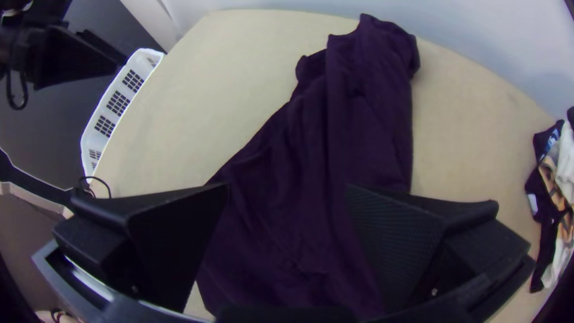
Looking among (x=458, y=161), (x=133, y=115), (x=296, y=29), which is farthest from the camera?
(x=133, y=115)

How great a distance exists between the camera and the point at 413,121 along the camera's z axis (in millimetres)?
250

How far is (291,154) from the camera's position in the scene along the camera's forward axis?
262 mm

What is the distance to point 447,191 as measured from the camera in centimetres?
19.8

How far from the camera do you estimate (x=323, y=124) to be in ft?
0.85

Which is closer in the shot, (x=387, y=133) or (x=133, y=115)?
(x=387, y=133)

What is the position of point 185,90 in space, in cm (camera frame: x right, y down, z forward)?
(-23.5, -10.7, 42.4)

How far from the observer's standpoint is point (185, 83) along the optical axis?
0.44 metres

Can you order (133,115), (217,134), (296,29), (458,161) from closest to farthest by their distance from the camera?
(458,161), (217,134), (296,29), (133,115)

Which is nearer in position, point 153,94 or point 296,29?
point 296,29

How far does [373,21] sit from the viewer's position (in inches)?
10.40

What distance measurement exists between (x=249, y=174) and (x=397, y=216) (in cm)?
21.8

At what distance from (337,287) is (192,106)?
0.40 m

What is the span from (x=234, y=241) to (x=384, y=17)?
19.33 inches

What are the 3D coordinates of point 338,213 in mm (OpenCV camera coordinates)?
(60, 89, 224)

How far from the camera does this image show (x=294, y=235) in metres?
0.22

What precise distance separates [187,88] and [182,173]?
20.6 cm

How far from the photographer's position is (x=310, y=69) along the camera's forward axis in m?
0.31

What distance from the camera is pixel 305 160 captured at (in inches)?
10.03

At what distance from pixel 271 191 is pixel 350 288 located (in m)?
0.15

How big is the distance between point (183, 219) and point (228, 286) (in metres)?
0.21

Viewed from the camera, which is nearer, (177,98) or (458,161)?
(458,161)

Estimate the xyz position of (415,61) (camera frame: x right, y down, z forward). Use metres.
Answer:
(0.188, -0.112, 0.245)
